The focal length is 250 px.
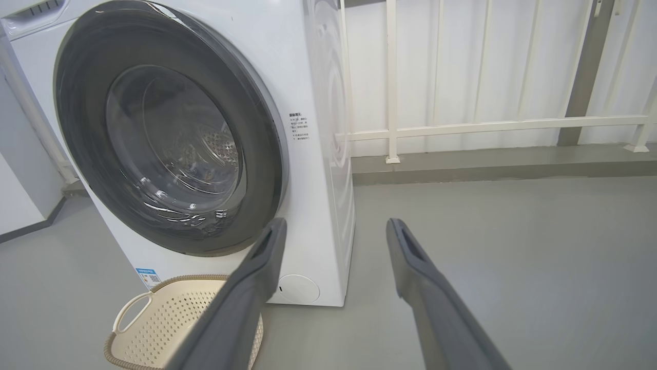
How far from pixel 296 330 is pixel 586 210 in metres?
1.057

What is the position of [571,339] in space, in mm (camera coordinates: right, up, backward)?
(480, -310, -468)

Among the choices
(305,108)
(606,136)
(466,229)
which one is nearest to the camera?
(305,108)

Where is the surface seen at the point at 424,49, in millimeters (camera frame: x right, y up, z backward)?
(421, 585, -1093)

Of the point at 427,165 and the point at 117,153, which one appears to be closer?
the point at 117,153

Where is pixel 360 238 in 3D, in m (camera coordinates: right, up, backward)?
(0.111, -0.195, -0.889)

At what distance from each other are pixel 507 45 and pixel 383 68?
20.84 inches

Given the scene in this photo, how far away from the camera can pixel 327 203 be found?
1.592 ft

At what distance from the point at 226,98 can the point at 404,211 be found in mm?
828

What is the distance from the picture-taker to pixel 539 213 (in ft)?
2.912

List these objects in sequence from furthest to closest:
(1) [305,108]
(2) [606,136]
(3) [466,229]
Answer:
(2) [606,136], (3) [466,229], (1) [305,108]

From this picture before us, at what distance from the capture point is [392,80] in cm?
111.3

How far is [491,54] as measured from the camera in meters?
1.070

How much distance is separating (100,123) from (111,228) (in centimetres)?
28.1

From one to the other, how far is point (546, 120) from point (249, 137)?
1377 millimetres

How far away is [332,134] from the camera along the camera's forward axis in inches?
20.77

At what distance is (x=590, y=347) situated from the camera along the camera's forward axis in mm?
446

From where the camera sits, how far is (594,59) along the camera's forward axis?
100.8cm

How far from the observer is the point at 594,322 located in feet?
1.605

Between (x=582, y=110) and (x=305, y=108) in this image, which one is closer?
(x=305, y=108)

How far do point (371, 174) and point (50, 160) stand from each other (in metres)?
1.806

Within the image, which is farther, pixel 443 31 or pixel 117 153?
pixel 443 31

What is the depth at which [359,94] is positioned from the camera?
3.896 ft
